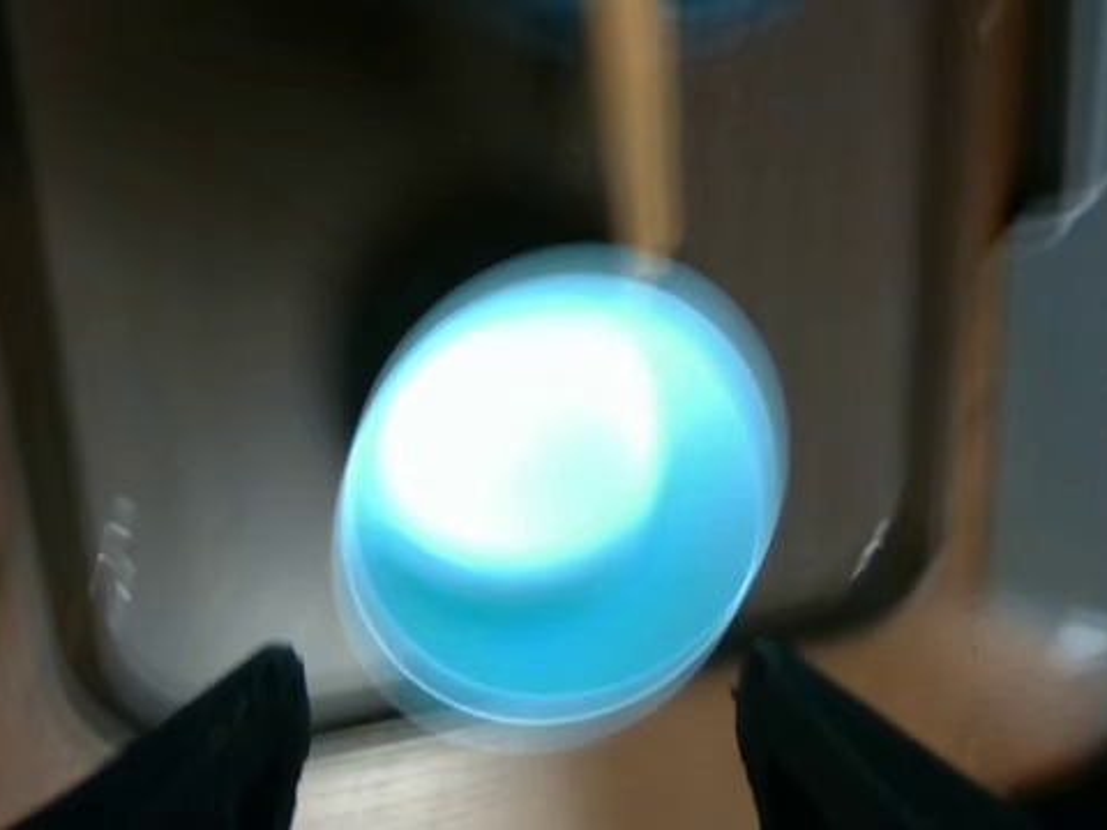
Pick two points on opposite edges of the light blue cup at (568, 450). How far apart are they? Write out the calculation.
Physical size ~ 14.1 cm
Edge pixels: (523, 724), (603, 244)
Size in pixels = sqrt((603 - 523)**2 + (724 - 244)**2) = 487 px
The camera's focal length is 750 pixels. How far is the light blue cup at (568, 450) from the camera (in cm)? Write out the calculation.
Depth = focal length * physical size / size in pixels = 750 * 14.1 / 487 = 21.7 cm
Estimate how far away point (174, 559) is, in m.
0.210
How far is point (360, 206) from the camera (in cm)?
20.9
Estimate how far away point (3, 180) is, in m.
0.182
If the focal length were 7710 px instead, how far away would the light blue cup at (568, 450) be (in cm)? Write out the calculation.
Depth = focal length * physical size / size in pixels = 7710 * 14.1 / 487 = 223.2 cm
